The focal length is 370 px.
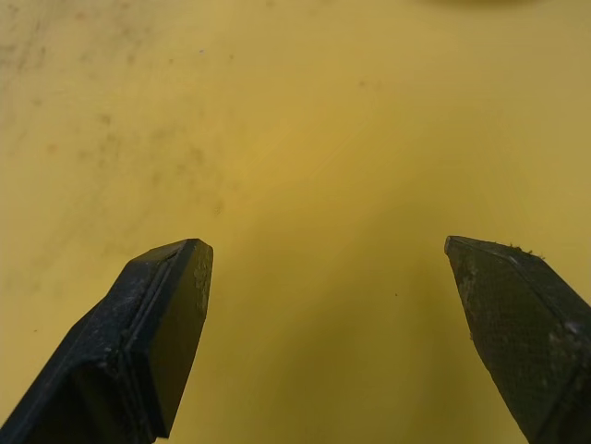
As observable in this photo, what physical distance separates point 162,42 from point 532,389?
19.5cm

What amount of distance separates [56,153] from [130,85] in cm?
4.4

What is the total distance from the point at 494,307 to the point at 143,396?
0.072m

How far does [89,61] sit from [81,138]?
0.048 meters

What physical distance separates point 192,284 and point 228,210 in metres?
0.056

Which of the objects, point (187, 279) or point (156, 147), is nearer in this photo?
point (187, 279)

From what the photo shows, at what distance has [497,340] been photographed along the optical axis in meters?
0.078

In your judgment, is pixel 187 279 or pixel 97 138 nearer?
pixel 187 279

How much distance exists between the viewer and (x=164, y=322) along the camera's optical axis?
2.60 inches

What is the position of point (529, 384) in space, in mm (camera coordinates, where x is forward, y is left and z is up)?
(68, -43, -30)

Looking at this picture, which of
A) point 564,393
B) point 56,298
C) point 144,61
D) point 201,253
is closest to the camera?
point 564,393

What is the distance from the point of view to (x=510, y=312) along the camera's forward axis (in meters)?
0.074

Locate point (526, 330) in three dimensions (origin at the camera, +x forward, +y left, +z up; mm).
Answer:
(69, -43, -20)

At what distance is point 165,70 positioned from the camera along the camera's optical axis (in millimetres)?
168

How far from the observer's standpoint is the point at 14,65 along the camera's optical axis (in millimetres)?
188

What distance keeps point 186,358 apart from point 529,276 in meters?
0.071

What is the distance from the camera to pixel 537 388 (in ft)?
0.215

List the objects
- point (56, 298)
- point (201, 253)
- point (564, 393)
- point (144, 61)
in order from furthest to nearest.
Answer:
point (144, 61), point (56, 298), point (201, 253), point (564, 393)

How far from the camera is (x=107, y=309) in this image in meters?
0.064

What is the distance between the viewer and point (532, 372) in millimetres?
67

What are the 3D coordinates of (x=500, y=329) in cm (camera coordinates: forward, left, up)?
(7.7, -4.3, -2.3)

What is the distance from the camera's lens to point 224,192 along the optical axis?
0.457 ft

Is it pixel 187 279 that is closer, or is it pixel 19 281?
pixel 187 279
